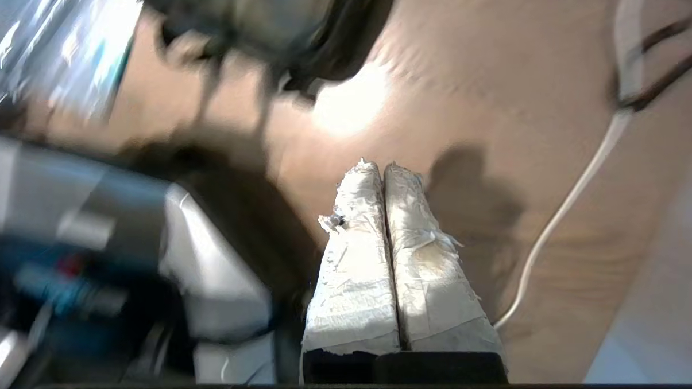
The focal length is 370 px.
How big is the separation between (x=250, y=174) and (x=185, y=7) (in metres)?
0.274

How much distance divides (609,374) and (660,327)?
0.426ft

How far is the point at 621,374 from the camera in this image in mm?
573

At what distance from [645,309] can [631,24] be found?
0.425 m

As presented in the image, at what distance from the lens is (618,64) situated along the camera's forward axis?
0.534m

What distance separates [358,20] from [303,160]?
23.2cm

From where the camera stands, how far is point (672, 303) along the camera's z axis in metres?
0.514

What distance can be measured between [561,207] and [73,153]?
66.9 cm

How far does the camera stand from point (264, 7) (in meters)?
0.418

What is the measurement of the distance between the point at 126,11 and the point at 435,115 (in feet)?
1.692

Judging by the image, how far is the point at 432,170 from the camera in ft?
1.970

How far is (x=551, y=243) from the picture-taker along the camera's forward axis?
1.964 ft

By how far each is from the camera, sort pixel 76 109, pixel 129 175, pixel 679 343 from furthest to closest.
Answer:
pixel 76 109 → pixel 679 343 → pixel 129 175

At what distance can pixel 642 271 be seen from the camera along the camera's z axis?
0.582m

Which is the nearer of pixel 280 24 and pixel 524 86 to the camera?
pixel 280 24

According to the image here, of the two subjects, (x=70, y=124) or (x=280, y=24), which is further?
(x=70, y=124)

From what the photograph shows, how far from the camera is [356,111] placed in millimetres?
597

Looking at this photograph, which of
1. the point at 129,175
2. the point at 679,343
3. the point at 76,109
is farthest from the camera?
the point at 76,109

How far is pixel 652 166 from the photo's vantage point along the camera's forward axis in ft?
1.820

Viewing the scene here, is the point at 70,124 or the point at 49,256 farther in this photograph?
the point at 70,124

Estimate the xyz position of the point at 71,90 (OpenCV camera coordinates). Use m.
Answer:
(-0.458, -0.173, 0.618)

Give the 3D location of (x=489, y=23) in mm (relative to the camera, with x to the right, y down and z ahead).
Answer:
(214, -255, 548)

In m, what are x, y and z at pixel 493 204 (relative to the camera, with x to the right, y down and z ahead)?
(0.239, 0.017, 0.599)
